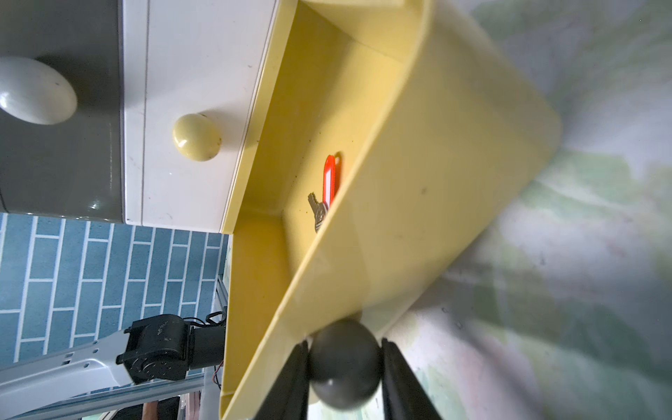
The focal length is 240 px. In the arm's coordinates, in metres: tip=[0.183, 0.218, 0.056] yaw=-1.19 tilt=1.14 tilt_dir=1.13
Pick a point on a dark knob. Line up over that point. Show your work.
Dark knob: at (343, 367)
Where the gripper would land: (417, 339)
Offset right in the picture ≈ 0.015 m, after correcting for the viewing angle (in raw pixels, the point is left of the landing spot)
Offset up in the picture ≈ -0.001 m
Picture right, in the arm's axes = (cos(yaw), sin(yaw)) = (cos(-1.19), sin(-1.19)) = (0.372, -0.928)
Picture up, in the arm's axes = (-sin(yaw), cos(yaw)) = (0.928, 0.372)
Move = offset right * picture right + offset up * picture up = 0.015 * (0.372, -0.928) + (-0.001) * (0.928, 0.372) = (0.005, -0.014) m
Target = tip + move = (0.183, 0.218) + (0.005, -0.014) = (0.188, 0.204) m
Length of the move = sqrt(0.005^2 + (-0.014)^2) = 0.015 m
Lined up before moving (within 0.02 m)? 0.015 < 0.02, so yes
